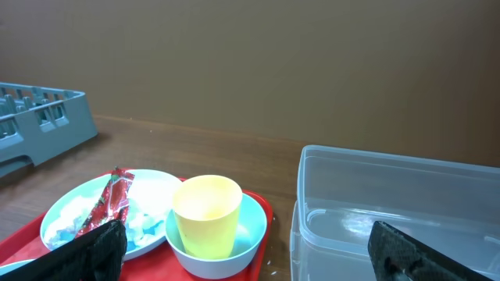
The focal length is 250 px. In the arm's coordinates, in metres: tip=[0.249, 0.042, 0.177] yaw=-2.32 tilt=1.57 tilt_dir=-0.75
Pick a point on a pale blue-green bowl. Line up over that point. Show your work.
Pale blue-green bowl: at (207, 268)
Where the gripper would land: below the picture
Error right in the picture ≈ -0.035 m
Error up in the picture ≈ 0.108 m
Picture right, in the arm's axes = (cos(yaw), sin(yaw)) = (cos(-2.32), sin(-2.32)) = (-0.681, -0.732)
Picture up, in the arm's axes = (-sin(yaw), cos(yaw)) = (0.732, -0.681)
Move = error right · picture right + error up · picture up = -0.035 · (-0.681, -0.732) + 0.108 · (0.732, -0.681) = (0.103, -0.048) m
Goal = tip + move = (0.249, 0.042) + (0.103, -0.048) = (0.352, -0.006) m
Distance to move = √(0.103² + (-0.048)²) = 0.114 m
Lined up before moving (within 0.02 m)? 0.114 ≥ 0.02, so no
